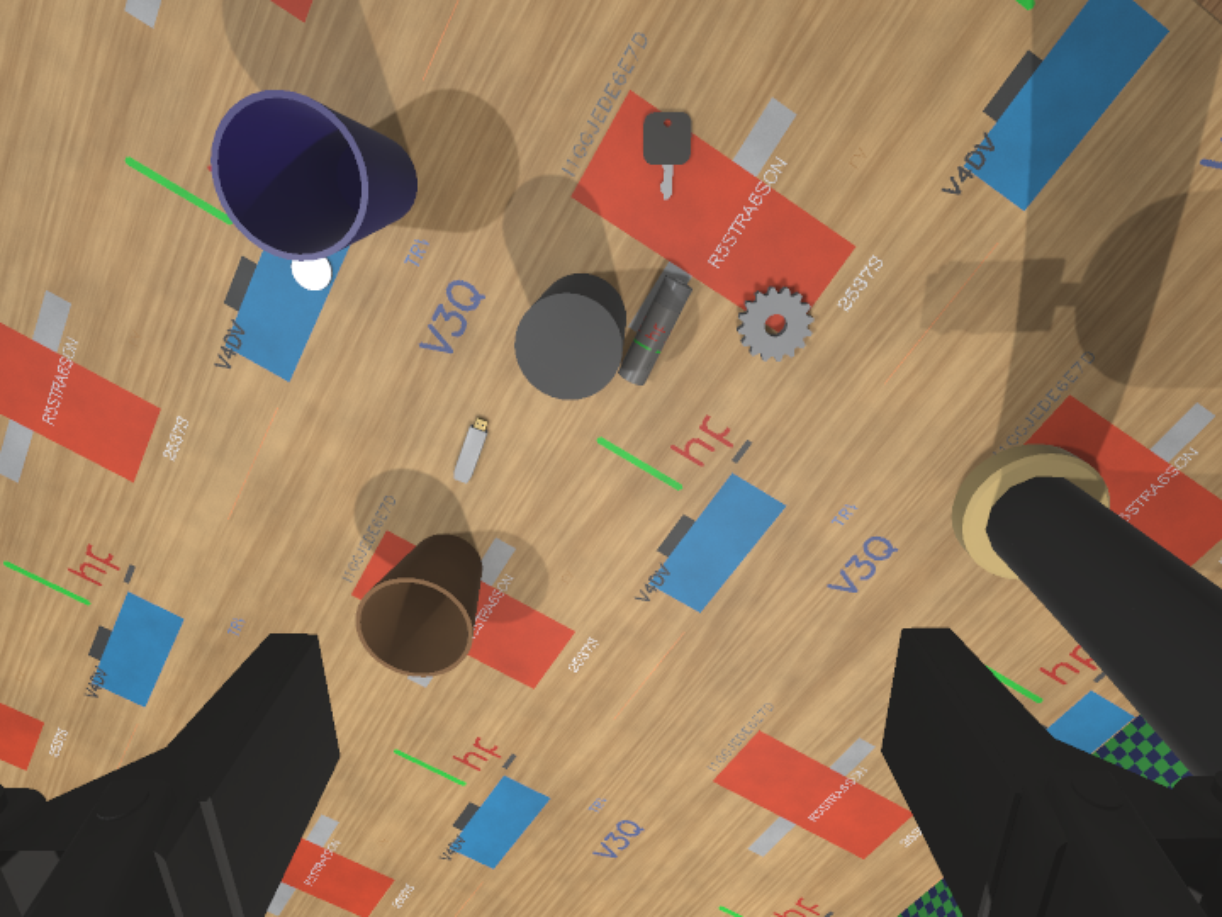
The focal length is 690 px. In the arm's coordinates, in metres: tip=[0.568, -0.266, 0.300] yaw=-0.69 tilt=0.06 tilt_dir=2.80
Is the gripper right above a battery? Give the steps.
Battery: at (654, 330)
Where the gripper would land: (636, 313)
Error right in the image ≈ 0.011 m
Error up in the image ≈ -0.007 m
Image right, in the arm's axes = (cos(yaw), sin(yaw)) = (cos(-0.69), sin(-0.69)) = (0.771, -0.637)
Image up, in the arm's axes = (-sin(yaw), cos(yaw)) = (0.637, 0.771)
Move = error right * image right + error up * image up = 0.011 * (0.771, -0.637) + (-0.007) * (0.637, 0.771) = (0.004, -0.012) m
Target = tip + move = (0.568, -0.266) + (0.004, -0.012) = (0.572, -0.278) m
Length of the move = sqrt(0.004^2 + (-0.012)^2) = 0.013 m
Lined up (within 0.02 m)? 0.013 < 0.02, so yes
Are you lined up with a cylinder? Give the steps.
Cylinder: at (572, 337)
Where the gripper would land: (636, 313)
Error right in the image ≈ -0.032 m
Error up in the image ≈ 0.002 m
Image right, in the arm's axes = (cos(yaw), sin(yaw)) = (cos(-0.69), sin(-0.69)) = (0.771, -0.637)
Image up, in the arm's axes = (-sin(yaw), cos(yaw)) = (0.637, 0.771)
Move = error right * image right + error up * image up = -0.032 * (0.771, -0.637) + 0.002 * (0.637, 0.771) = (-0.023, 0.022) m
Target = tip + move = (0.568, -0.266) + (-0.023, 0.022) = (0.545, -0.244) m
Length of the move = sqrt((-0.023)^2 + 0.022^2) = 0.032 m
Lined up (within 0.02 m)? 0.032 >= 0.02, so no
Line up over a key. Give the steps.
Key: at (667, 143)
Where the gripper would land: (636, 313)
Error right in the image ≈ 0.016 m
Error up in the image ≈ 0.094 m
Image right, in the arm's axes = (cos(yaw), sin(yaw)) = (cos(-0.69), sin(-0.69)) = (0.771, -0.637)
Image up, in the arm's axes = (-sin(yaw), cos(yaw)) = (0.637, 0.771)
Move = error right * image right + error up * image up = 0.016 * (0.771, -0.637) + 0.094 * (0.637, 0.771) = (0.072, 0.062) m
Target = tip + move = (0.568, -0.266) + (0.072, 0.062) = (0.640, -0.204) m
Length of the move = sqrt(0.072^2 + 0.062^2) = 0.095 m
Lined up to begin with (within 0.02 m)? 0.095 >= 0.02, so no
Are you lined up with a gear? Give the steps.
Gear: at (781, 338)
Where the gripper would land: (636, 313)
Error right in the image ≈ 0.087 m
Error up in the image ≈ -0.014 m
Image right, in the arm's axes = (cos(yaw), sin(yaw)) = (cos(-0.69), sin(-0.69)) = (0.771, -0.637)
Image up, in the arm's axes = (-sin(yaw), cos(yaw)) = (0.637, 0.771)
Move = error right * image right + error up * image up = 0.087 * (0.771, -0.637) + (-0.014) * (0.637, 0.771) = (0.058, -0.066) m
Target = tip + move = (0.568, -0.266) + (0.058, -0.066) = (0.626, -0.332) m
Length of the move = sqrt(0.058^2 + (-0.066)^2) = 0.088 m
Lined up (within 0.02 m)? 0.088 >= 0.02, so no
